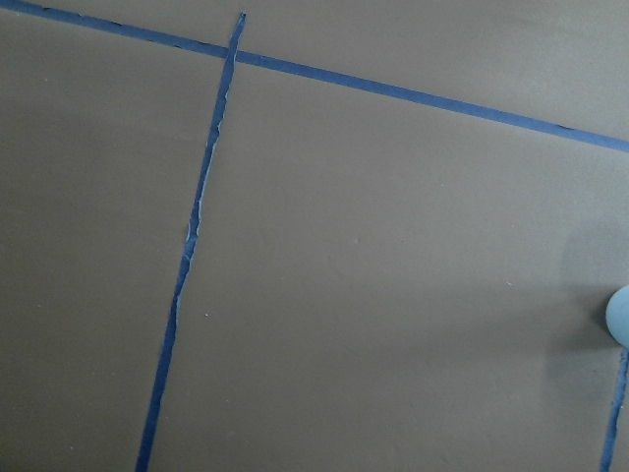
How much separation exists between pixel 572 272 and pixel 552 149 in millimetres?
112

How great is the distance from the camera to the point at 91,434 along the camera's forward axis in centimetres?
38.8

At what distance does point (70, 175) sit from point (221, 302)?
16.9 cm

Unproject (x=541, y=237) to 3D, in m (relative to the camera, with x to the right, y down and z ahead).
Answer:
(0.202, -0.001, 0.408)

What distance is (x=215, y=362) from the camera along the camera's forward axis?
0.394 metres

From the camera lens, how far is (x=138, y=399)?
1.282 feet

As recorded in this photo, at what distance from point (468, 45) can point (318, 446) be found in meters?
0.378

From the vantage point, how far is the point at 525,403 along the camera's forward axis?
1.327ft

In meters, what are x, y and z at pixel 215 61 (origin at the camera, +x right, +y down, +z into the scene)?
(-0.087, -0.155, 0.400)

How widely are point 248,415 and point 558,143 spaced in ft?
1.200

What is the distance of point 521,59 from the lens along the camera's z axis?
1.347ft

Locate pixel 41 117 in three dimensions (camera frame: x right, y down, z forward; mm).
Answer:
(-235, -104, 392)

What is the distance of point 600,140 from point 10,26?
531 millimetres

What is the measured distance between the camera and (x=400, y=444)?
1.310 ft

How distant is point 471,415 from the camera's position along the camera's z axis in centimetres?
40.2

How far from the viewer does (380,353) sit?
0.400 m

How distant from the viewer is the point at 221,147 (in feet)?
1.306

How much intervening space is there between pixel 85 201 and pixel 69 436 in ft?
0.659
